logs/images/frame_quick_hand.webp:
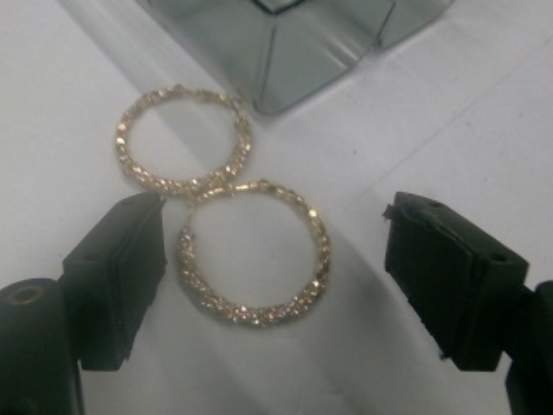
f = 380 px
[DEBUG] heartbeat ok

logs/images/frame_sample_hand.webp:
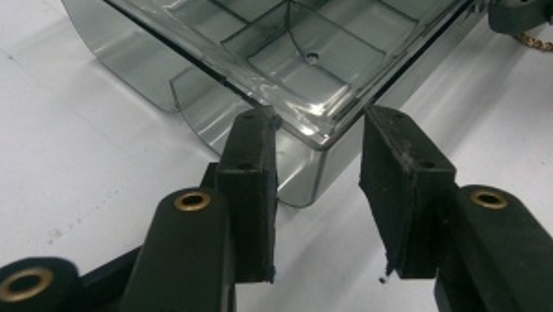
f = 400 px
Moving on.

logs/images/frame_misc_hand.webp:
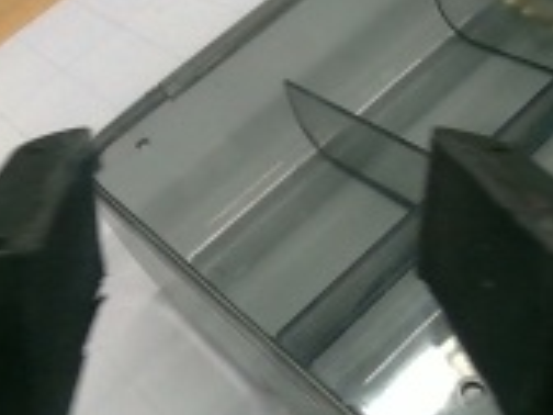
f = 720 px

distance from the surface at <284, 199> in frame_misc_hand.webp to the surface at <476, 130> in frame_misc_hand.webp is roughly 55 mm
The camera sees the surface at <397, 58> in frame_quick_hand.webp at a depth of 157 mm.
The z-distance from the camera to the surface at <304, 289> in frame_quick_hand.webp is 106 mm.
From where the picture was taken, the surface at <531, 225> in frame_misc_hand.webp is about 82 mm away.
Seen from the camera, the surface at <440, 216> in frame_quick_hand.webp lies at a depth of 83 mm.
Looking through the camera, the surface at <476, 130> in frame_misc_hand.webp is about 200 mm away.
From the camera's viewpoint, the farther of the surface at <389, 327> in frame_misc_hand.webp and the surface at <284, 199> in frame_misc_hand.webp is the surface at <284, 199> in frame_misc_hand.webp.
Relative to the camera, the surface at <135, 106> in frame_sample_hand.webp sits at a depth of 161 mm.
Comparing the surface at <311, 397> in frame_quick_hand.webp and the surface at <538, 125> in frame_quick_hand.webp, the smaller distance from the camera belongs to the surface at <311, 397> in frame_quick_hand.webp.
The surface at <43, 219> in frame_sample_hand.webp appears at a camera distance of 133 mm.
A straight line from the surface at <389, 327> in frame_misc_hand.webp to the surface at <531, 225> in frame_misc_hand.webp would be 87 mm long.
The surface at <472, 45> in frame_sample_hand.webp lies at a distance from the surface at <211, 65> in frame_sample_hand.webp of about 142 mm.
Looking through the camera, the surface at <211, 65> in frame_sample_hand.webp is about 112 mm away.
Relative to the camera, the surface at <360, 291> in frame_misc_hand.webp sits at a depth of 155 mm.
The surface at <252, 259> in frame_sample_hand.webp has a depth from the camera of 83 mm.
